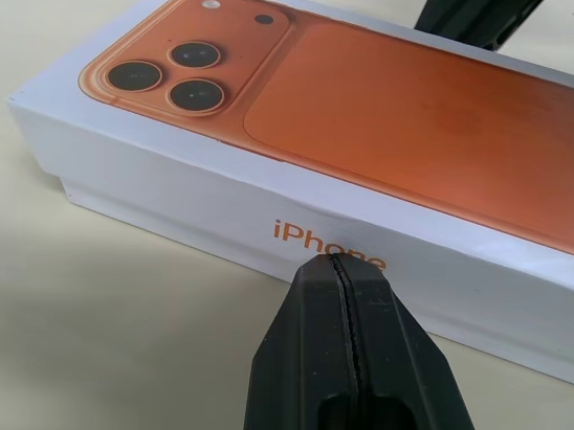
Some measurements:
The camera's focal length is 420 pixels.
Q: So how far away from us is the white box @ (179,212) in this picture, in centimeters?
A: approximately 11.1 cm
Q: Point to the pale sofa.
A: not in view
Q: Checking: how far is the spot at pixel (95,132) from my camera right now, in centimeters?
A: approximately 9.9 cm
